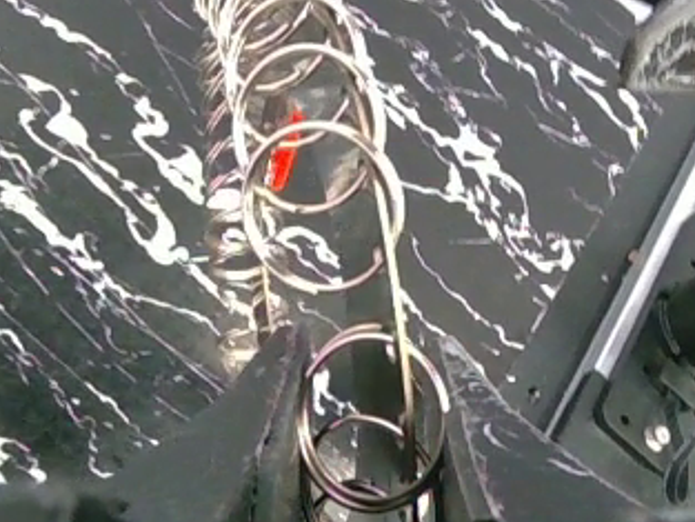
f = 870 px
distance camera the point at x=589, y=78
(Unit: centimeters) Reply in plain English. From where the picture was taken, the point at x=589, y=78 is about 62 cm away.
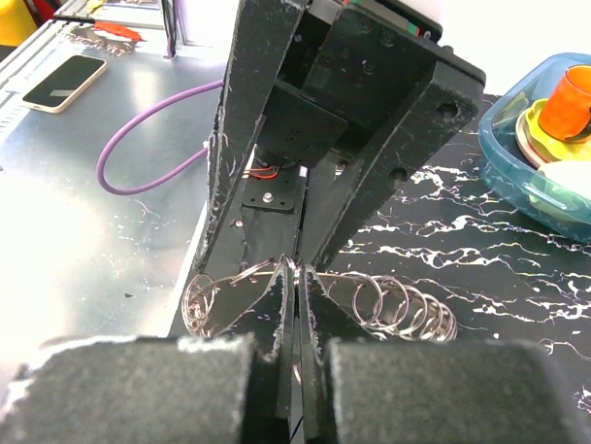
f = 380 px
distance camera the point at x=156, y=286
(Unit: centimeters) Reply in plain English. From where the picture was taken, the point at x=156, y=286 is about 44 cm away.
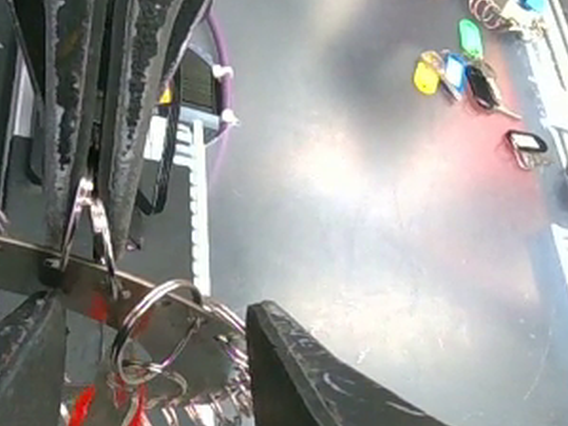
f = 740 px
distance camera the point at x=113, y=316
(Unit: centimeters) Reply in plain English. From where the picture was taken, the point at x=113, y=316 is about 13 cm away.
